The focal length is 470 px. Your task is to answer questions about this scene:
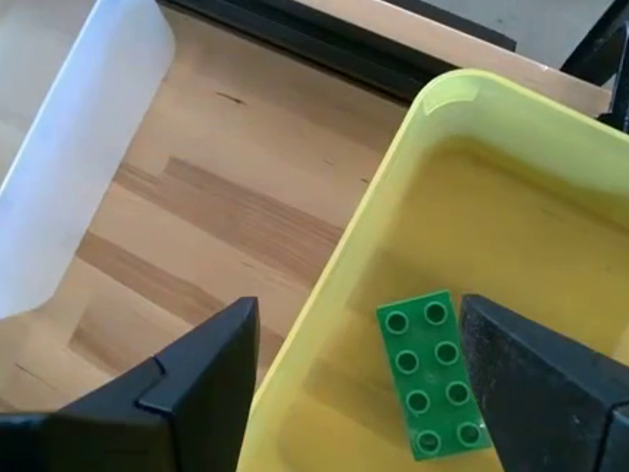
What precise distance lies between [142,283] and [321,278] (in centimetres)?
12.4

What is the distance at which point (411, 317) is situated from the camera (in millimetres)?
178

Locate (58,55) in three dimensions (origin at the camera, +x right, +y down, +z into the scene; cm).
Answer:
(-14.2, -10.0, 26.0)

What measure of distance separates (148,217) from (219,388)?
0.603ft

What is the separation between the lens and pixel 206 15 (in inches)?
9.38

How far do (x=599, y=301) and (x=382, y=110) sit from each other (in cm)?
12.9

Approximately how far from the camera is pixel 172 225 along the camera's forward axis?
9.49 inches

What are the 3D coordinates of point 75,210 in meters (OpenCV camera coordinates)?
(-0.116, -0.012, 0.229)

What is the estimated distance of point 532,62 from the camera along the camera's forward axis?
0.211 metres

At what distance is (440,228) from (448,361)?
65 mm

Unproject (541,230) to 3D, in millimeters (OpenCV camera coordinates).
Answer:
(100, -2, 206)

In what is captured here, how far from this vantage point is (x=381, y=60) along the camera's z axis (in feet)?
0.691

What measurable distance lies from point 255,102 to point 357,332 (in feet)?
0.409

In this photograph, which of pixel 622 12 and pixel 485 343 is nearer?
pixel 485 343

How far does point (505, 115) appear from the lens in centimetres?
16.7

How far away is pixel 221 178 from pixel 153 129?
4.7cm

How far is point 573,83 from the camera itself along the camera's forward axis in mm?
206

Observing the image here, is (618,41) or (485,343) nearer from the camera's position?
(485,343)

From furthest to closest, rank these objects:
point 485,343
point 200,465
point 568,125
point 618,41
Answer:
point 618,41
point 568,125
point 485,343
point 200,465

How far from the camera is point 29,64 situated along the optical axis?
0.262 metres

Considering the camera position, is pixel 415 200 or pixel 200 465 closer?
pixel 200 465

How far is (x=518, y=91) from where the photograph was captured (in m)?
0.147

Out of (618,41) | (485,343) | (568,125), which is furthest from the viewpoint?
(618,41)
